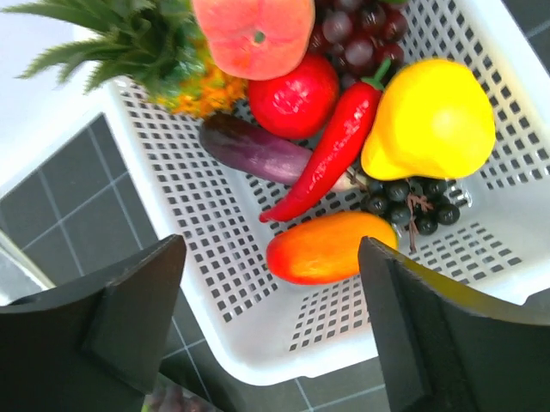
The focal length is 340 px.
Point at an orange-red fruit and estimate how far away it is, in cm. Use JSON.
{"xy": [259, 38], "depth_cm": 19.2}
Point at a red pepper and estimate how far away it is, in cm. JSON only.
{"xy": [346, 132], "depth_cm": 24.1}
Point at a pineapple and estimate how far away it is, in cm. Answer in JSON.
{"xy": [149, 42], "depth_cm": 21.1}
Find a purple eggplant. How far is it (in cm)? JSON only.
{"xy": [237, 143], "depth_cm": 29.5}
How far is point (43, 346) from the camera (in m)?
0.06
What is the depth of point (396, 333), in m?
0.10
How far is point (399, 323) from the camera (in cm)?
10.3
